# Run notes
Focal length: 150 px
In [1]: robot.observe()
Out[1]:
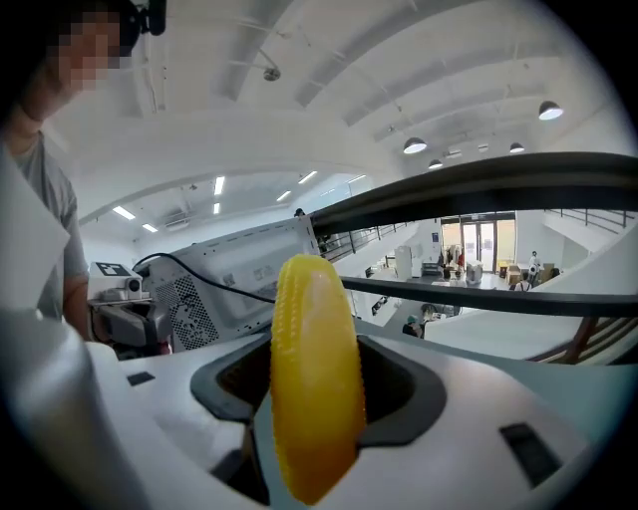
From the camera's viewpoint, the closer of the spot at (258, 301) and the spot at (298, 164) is the spot at (258, 301).
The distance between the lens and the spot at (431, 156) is 4.4m.
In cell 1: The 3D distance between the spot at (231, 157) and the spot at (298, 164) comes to 1.1m.
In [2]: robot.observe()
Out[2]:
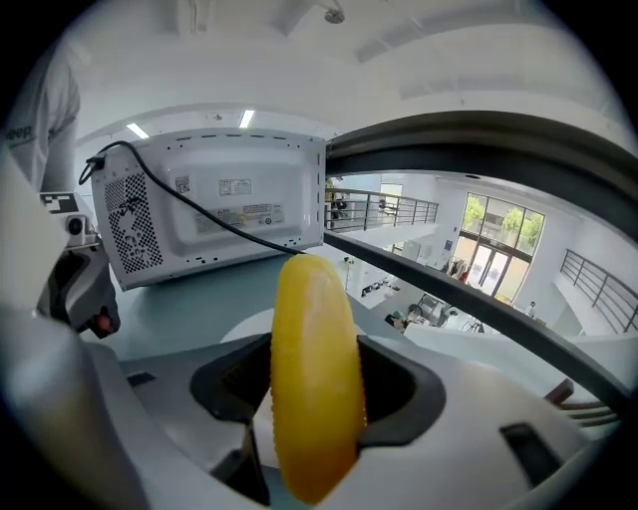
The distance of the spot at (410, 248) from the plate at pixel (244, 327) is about 7.6m.
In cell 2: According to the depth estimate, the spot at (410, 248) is 6.4m from the camera.
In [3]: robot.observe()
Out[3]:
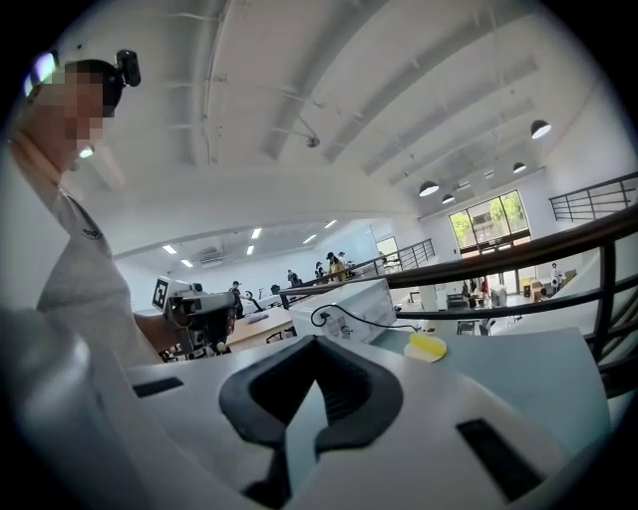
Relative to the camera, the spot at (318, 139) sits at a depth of 1.7m.
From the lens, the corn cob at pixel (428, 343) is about 0.4m away.
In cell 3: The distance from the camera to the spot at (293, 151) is 2.7m.
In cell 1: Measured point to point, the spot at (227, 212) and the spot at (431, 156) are 8.5m apart.
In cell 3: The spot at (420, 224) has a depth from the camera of 6.0m.
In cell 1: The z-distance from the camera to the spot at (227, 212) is 5.5m.
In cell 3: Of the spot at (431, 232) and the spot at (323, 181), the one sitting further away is the spot at (431, 232).
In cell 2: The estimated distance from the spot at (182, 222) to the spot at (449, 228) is 7.6m.
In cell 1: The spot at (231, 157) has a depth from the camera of 1.8m.
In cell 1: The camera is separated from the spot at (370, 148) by 3.8m.
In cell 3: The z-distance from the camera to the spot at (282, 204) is 2.6m.
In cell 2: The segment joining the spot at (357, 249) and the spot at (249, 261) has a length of 0.2m.
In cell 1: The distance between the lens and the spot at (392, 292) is 0.3m.
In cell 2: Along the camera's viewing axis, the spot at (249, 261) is 0.3m out.
